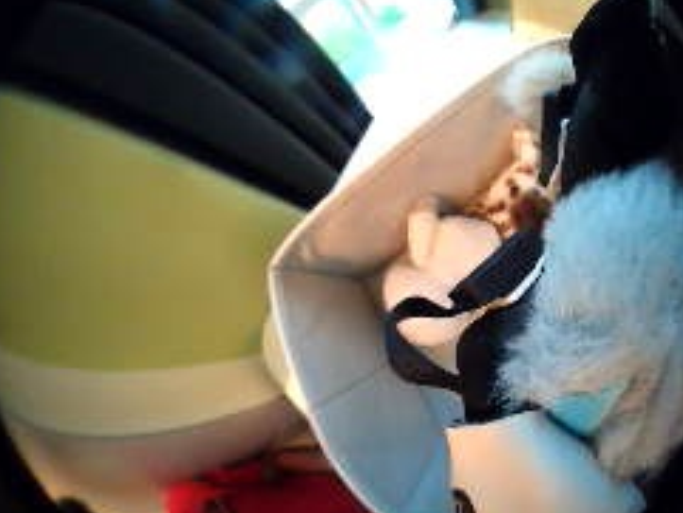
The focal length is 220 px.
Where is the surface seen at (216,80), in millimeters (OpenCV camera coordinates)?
(-206, -286, 253)

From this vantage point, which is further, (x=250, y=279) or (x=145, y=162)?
(x=250, y=279)

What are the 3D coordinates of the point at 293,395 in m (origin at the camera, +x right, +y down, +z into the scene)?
(-0.086, 0.272, 0.386)

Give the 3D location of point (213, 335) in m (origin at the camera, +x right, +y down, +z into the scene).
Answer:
(-0.234, 0.158, 0.367)

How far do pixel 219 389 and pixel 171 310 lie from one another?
17.2 centimetres

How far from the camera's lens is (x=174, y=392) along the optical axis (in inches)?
10.75

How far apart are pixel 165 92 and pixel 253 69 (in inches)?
7.08

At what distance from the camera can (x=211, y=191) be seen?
10.65 inches

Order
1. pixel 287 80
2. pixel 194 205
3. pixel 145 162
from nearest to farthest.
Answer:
pixel 145 162 < pixel 194 205 < pixel 287 80

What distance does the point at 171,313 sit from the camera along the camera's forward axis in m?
0.287

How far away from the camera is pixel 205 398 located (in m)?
0.302

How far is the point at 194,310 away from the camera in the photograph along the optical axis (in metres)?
0.318

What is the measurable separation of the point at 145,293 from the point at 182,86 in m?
0.322

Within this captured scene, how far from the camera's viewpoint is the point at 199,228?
277 mm

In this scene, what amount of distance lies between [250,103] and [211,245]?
26.6 cm

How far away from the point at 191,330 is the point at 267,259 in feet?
0.623

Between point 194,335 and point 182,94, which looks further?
point 194,335

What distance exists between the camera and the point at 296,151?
0.427 meters

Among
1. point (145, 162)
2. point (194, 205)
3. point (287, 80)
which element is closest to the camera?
point (145, 162)

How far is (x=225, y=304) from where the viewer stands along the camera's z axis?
362 millimetres

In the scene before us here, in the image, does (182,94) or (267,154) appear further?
(267,154)

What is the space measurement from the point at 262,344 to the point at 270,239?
0.840 ft

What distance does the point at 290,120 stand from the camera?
0.420 metres
